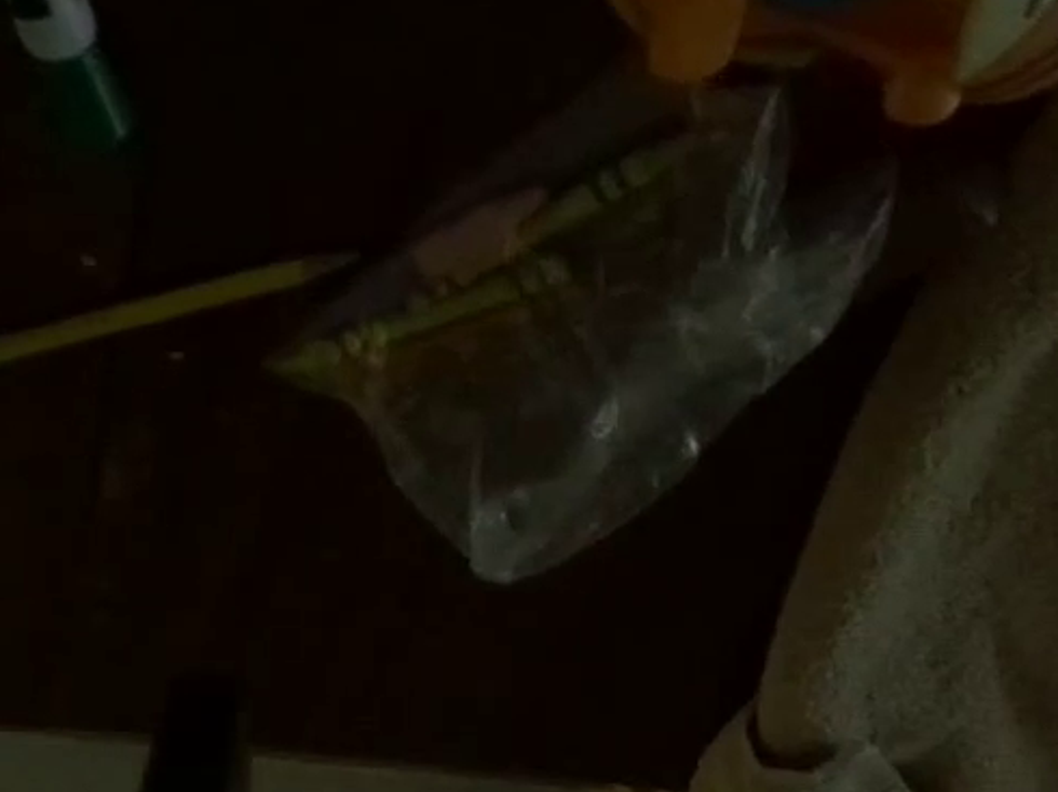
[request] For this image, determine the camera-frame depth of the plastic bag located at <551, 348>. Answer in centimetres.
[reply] About 40.6 centimetres.
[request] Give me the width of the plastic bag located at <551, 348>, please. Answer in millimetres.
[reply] Around 84 millimetres, I'd say.
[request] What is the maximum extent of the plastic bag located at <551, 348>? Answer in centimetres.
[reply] 13.6 centimetres, roughly.
